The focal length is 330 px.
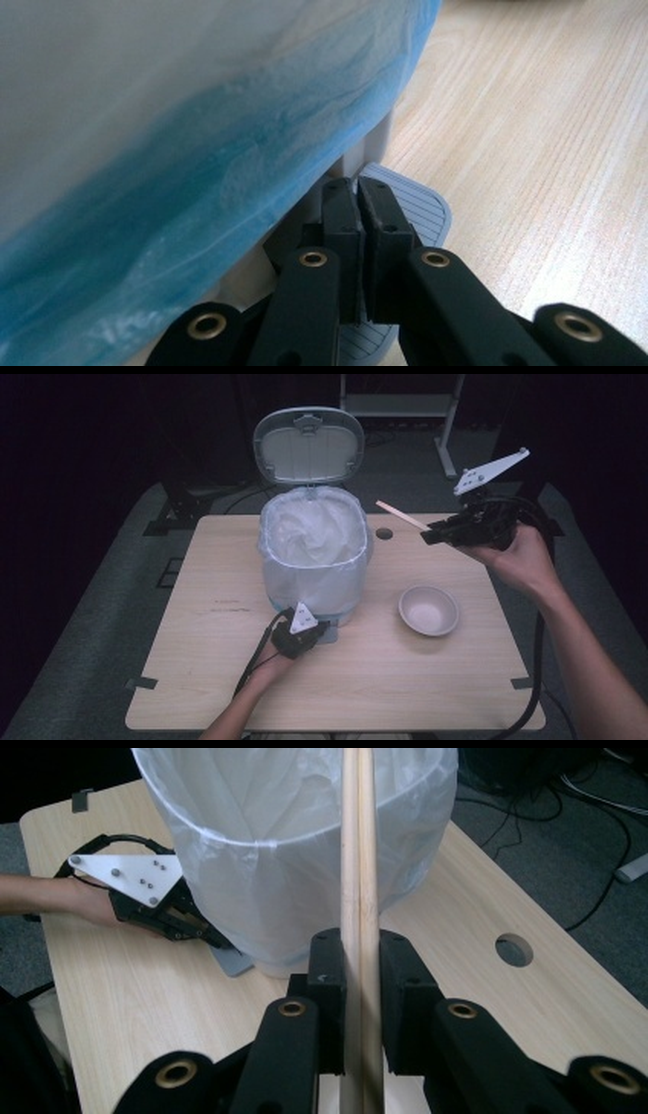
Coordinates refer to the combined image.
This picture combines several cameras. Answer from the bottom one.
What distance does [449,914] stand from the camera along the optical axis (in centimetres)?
45.3

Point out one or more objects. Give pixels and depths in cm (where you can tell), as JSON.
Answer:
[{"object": "sticks", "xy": [359, 840]}, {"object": "bin", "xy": [297, 847], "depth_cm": 18.5}]

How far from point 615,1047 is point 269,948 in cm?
40.7

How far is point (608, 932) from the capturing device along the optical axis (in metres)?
1.252

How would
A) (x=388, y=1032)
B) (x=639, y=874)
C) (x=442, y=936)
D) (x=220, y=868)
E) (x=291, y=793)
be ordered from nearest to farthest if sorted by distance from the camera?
(x=388, y=1032) → (x=220, y=868) → (x=291, y=793) → (x=442, y=936) → (x=639, y=874)

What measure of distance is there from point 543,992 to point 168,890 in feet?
1.434

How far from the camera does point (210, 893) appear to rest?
23.1 centimetres

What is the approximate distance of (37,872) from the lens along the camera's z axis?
0.454 metres

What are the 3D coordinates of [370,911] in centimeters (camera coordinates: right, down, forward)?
(1.4, -0.6, 9.9)

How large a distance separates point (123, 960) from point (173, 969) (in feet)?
0.209

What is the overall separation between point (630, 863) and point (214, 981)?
1.756 meters

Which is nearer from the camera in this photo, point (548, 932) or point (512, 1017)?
point (512, 1017)

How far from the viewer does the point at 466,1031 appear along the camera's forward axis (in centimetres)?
6.2

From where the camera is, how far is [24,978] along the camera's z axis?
104.3 centimetres

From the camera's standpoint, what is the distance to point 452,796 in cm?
23.3

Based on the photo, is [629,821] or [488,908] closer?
[488,908]

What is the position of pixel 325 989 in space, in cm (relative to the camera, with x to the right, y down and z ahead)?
(0.0, 1.3, 7.5)

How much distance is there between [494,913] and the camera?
45.8 cm
